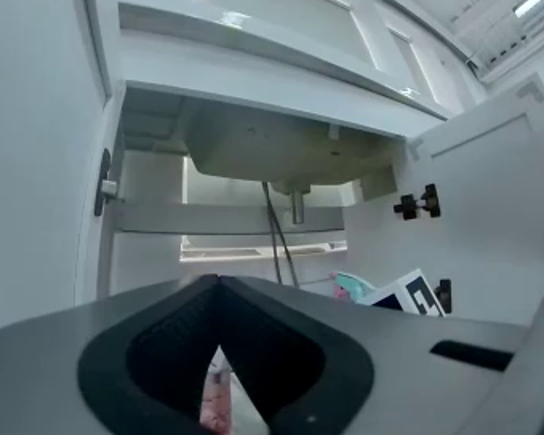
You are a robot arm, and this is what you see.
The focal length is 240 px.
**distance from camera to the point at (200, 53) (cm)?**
26.1 cm

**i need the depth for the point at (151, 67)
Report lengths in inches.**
8.9 in

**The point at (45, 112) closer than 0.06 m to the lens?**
No

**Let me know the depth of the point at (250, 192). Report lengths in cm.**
79.6 cm

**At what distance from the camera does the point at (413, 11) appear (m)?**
1.965 m

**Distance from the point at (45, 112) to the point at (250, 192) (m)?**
0.716 m

